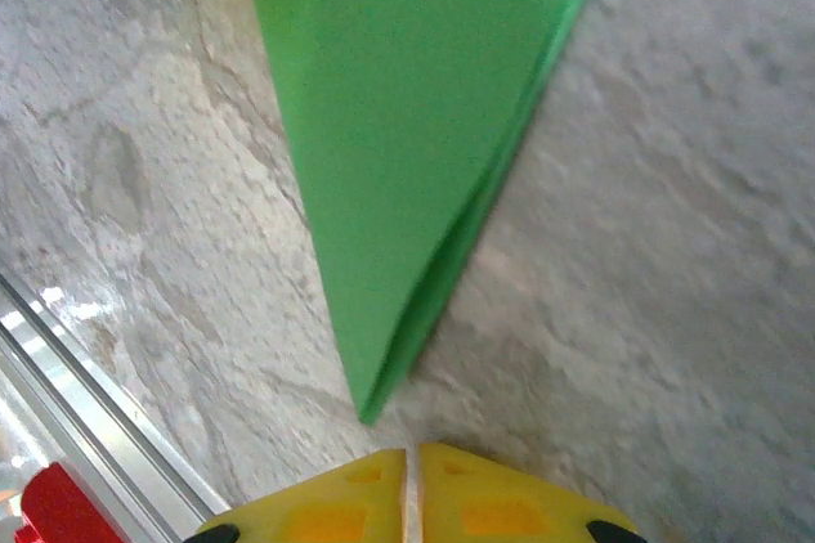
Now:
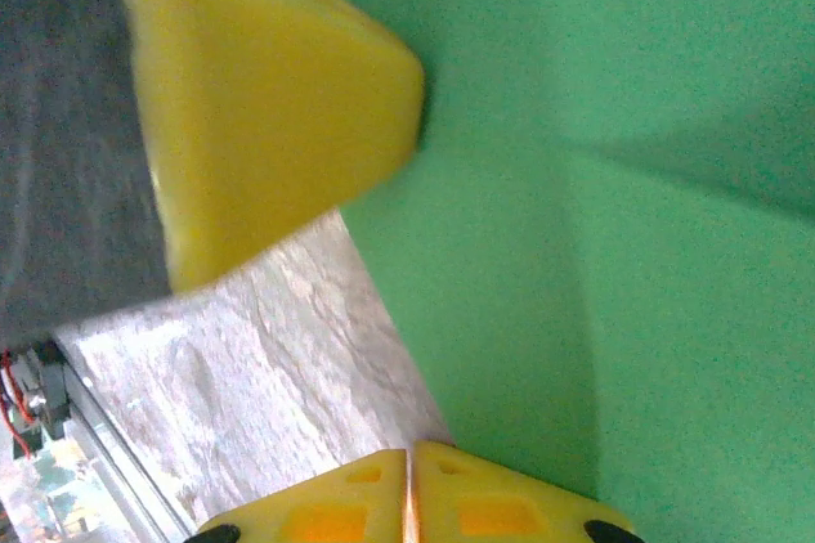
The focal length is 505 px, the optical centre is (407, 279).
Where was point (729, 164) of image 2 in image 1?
out of view
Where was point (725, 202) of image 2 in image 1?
out of view
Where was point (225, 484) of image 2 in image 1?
[152, 304]
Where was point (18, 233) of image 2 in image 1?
out of view
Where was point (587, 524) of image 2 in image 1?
on the gripper
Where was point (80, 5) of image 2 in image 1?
out of view
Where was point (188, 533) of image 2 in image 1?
[106, 399]
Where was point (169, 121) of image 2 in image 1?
out of view
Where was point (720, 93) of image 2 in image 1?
out of view
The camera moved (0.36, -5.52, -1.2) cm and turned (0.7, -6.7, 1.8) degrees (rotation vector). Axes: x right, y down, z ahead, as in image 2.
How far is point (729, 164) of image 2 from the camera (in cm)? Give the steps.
In image 1: out of view, so can't triangulate
Depth ≈ 5.1 cm
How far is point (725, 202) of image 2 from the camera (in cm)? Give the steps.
In image 1: out of view, so can't triangulate
Depth ≈ 5.2 cm
